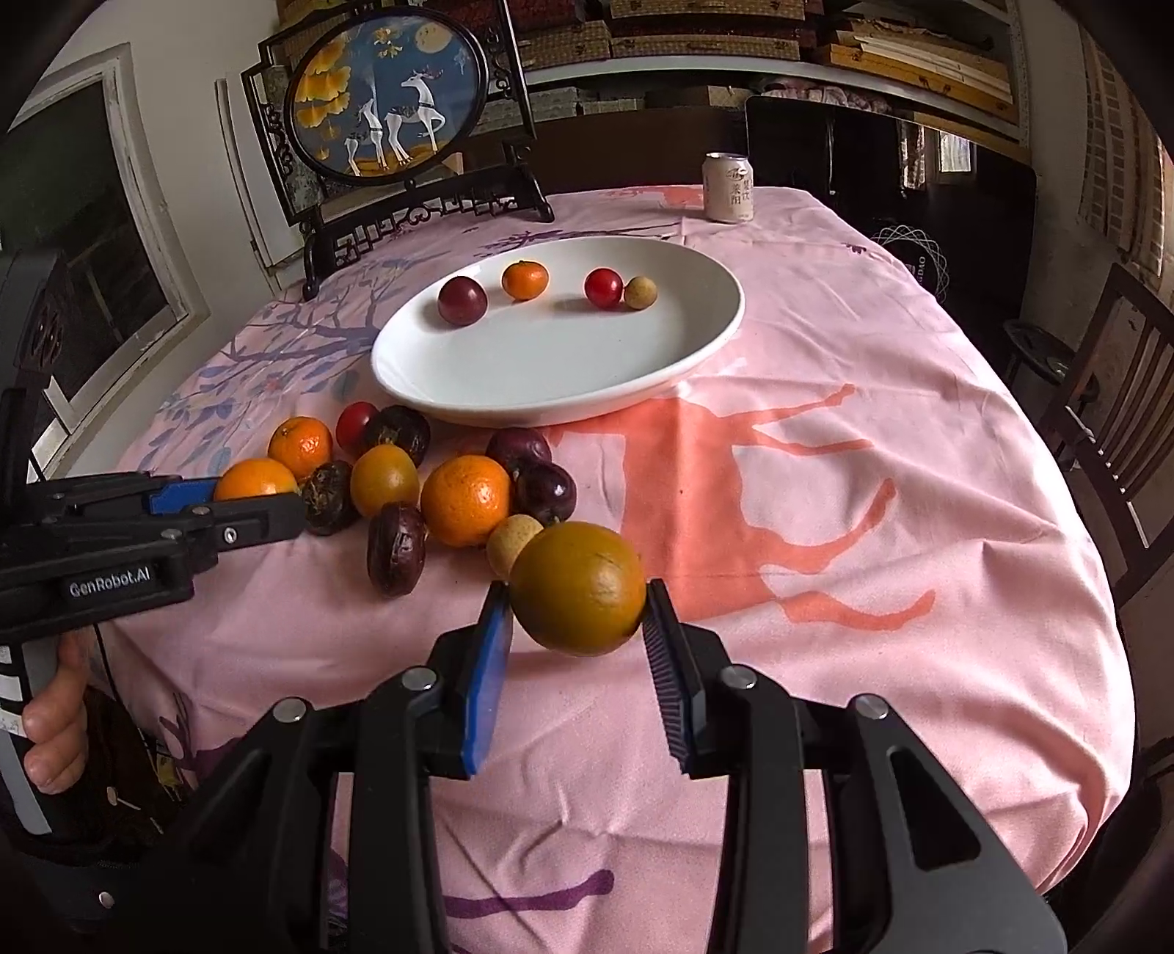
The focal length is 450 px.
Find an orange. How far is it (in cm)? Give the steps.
Position in the image: (467, 492)
Opposite edges: (465, 455), (465, 546)
Size in pixels = 546 - 455 = 91 px
Real size: about 3.8 cm
Distance = focal length * real size / size in pixels = 450 * 3.8 / 91 = 18.8 cm
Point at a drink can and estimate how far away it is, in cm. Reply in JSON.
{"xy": [727, 177], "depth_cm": 43.8}
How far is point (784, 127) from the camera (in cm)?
236.7
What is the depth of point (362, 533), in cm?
21.3
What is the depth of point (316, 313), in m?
0.484
